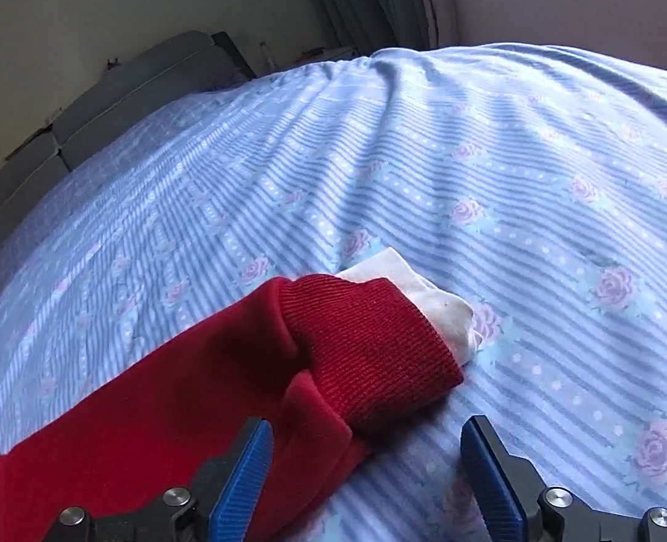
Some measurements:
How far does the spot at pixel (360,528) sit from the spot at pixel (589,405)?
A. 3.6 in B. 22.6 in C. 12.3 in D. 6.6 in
A
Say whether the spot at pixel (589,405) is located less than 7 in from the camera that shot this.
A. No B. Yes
B
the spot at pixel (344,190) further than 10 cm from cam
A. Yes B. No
A
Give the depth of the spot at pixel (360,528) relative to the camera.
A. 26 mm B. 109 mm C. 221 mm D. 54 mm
B
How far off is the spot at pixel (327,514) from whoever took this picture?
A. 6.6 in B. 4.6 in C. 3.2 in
B
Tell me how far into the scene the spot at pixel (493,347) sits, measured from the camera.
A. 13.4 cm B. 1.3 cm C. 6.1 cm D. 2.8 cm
A
